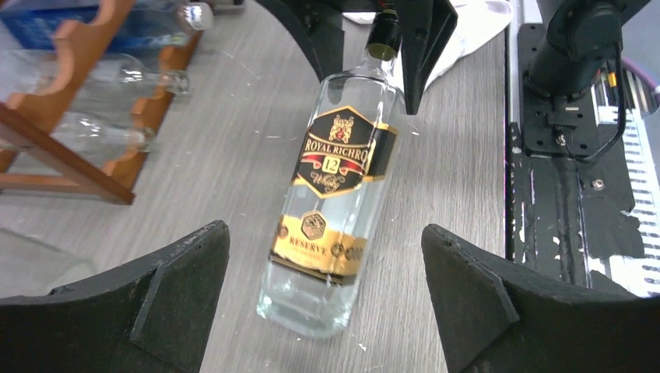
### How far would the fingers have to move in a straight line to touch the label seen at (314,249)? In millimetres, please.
About 90 millimetres

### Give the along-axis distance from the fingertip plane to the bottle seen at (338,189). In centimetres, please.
About 7 centimetres

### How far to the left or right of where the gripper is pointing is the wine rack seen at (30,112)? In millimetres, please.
Left 262 millimetres

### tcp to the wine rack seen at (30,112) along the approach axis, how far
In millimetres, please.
About 159 millimetres

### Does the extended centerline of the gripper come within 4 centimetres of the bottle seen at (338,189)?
No

